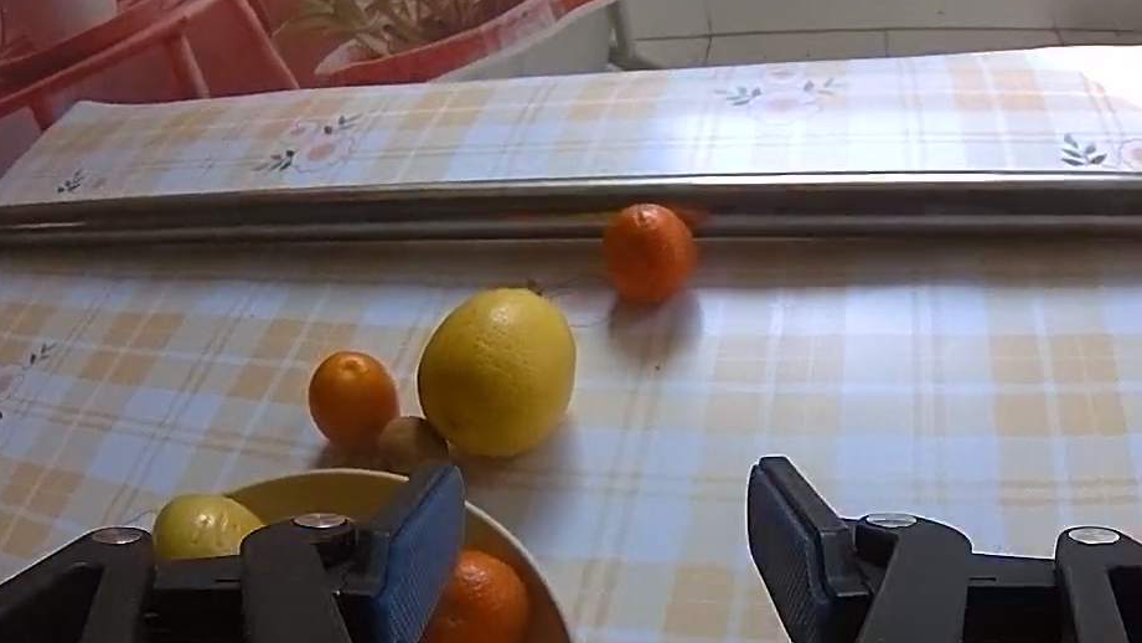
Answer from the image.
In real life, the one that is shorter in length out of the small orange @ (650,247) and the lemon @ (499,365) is the small orange.
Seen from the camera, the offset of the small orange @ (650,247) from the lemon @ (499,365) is 5.4 cm right, 4.1 cm up and 5.4 cm forward.
